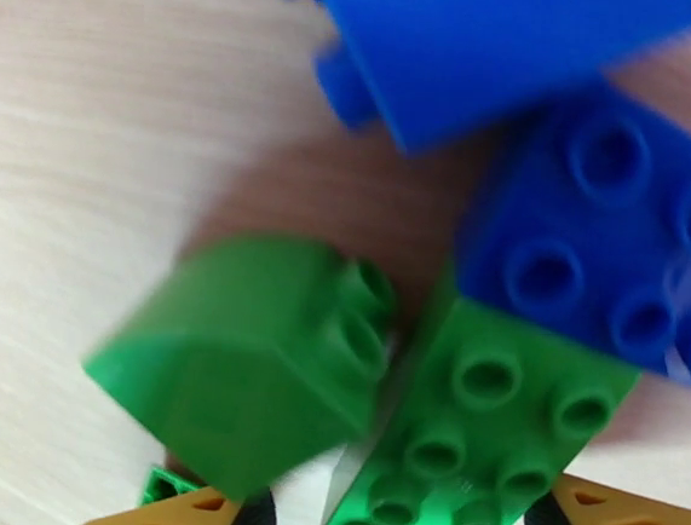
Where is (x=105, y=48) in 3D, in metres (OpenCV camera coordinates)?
(-0.043, -0.037, 0.076)

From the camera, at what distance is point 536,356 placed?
6.3cm

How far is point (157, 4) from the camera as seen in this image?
7.1cm

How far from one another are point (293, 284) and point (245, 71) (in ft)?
0.111

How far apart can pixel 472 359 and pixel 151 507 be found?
0.198 feet

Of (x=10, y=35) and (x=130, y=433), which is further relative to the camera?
(x=130, y=433)

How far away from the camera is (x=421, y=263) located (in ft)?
0.270

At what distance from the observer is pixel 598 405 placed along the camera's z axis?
6.4 centimetres

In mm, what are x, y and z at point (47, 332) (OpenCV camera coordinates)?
(-73, 17, 107)

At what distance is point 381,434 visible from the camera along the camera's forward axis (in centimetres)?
7.3

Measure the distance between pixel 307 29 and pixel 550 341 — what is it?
0.056 metres

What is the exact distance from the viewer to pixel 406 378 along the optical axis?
0.073 m

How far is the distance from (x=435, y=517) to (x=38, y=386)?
0.354ft

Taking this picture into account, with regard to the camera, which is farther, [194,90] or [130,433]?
[130,433]

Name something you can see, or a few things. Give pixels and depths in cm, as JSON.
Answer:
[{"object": "rounded green lego", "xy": [242, 367], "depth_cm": 5.8}, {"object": "flat green lego", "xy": [460, 437], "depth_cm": 6.9}]

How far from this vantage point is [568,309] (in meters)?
0.058

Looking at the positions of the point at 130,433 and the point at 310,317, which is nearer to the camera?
the point at 310,317

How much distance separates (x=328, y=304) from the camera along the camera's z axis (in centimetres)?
6.9
